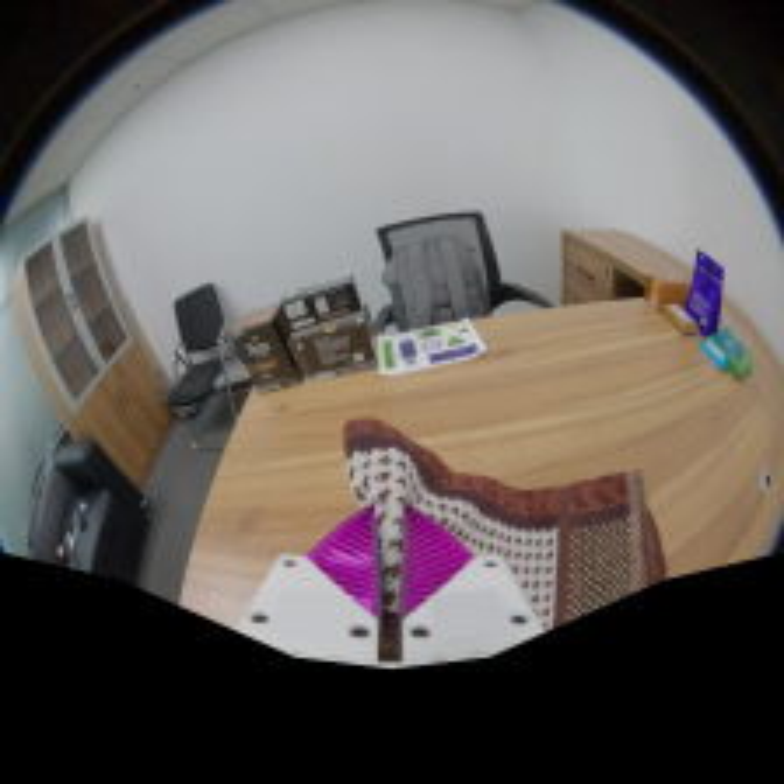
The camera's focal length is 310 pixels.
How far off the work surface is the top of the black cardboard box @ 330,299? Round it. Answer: 17 centimetres.
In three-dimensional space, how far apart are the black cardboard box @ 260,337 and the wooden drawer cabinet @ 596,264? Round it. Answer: 121 centimetres.
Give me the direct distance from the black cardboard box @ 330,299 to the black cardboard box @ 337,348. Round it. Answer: 9 centimetres.
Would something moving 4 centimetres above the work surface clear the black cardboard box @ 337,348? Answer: No.
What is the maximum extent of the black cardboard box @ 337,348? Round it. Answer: 15 centimetres.
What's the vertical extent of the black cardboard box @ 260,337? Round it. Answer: 15 centimetres.
